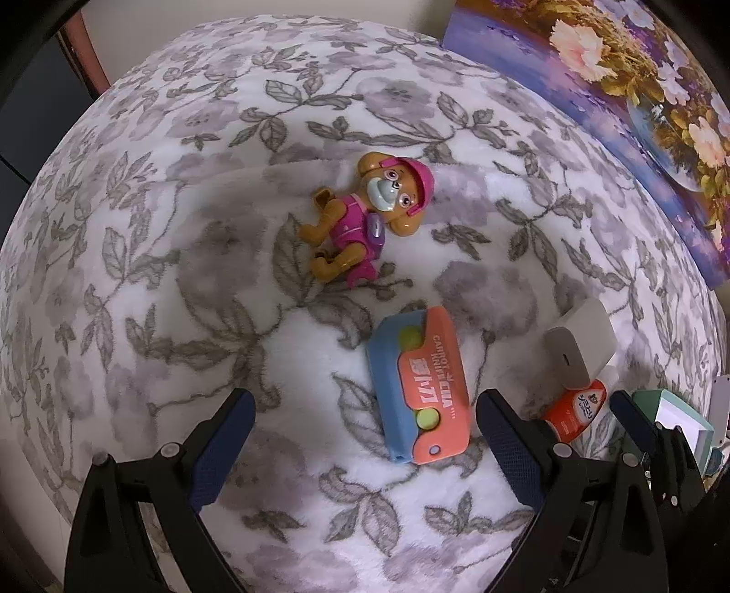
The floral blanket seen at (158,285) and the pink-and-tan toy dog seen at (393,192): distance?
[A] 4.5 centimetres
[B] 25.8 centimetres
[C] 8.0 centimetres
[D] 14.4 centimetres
[D]
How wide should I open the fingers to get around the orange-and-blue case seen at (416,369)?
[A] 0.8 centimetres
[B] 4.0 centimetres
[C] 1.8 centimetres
[B]
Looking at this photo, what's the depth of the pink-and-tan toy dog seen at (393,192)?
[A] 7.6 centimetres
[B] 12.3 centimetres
[B]
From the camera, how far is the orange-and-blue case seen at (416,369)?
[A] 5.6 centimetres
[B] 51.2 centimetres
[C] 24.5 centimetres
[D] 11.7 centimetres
[D]
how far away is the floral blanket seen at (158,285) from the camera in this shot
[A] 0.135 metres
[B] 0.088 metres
[A]
